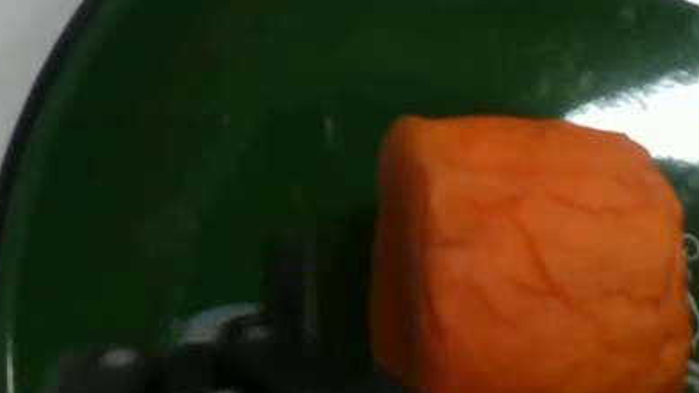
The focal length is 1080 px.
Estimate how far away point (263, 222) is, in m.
0.22
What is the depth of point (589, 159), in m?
0.19
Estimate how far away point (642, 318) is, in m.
0.17
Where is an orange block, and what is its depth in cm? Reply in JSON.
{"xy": [524, 268], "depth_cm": 17.3}
